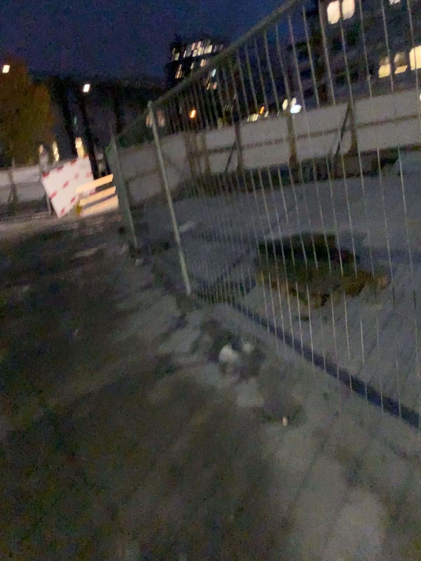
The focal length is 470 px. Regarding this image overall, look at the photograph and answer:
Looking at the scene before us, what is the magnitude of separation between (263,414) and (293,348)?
1.38 ft

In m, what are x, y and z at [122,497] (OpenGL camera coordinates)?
(-0.41, -1.06, -2.21)

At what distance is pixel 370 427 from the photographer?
7.36 ft

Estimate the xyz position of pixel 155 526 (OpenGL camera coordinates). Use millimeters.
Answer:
(-231, -1080, -1998)

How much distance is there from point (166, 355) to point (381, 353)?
1.69 m

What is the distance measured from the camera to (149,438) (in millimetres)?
2664

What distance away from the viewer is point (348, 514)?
6.09 ft

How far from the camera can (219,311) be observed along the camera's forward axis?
148 inches

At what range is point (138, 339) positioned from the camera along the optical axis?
432 centimetres

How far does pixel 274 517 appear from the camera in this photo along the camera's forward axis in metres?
1.92

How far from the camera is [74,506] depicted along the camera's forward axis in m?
2.21

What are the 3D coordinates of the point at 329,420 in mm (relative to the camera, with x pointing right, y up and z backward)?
(627, -770, -2447)

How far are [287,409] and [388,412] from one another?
0.54 m

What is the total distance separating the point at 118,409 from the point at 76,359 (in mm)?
1204

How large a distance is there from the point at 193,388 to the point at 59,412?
0.94 metres

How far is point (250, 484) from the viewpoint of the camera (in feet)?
7.01

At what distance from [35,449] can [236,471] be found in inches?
51.2

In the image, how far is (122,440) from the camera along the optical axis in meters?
2.70
